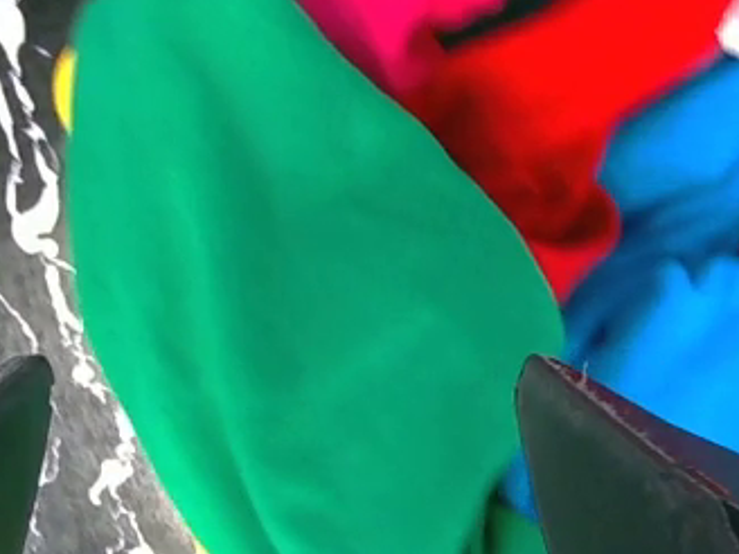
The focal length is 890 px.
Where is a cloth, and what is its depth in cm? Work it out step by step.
Position in the image: (314, 307)
Opposite edges: (104, 366), (514, 234)
Apparent size = sqrt((514 - 104)**2 + (366 - 234)**2) = 431 px
Real size ~ 10.7 cm
Distance from the camera = focal length * real size / apparent size = 890 * 10.7 / 431 = 22.1 cm
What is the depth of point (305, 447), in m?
0.199
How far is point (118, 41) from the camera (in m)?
0.209
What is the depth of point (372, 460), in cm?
19.7
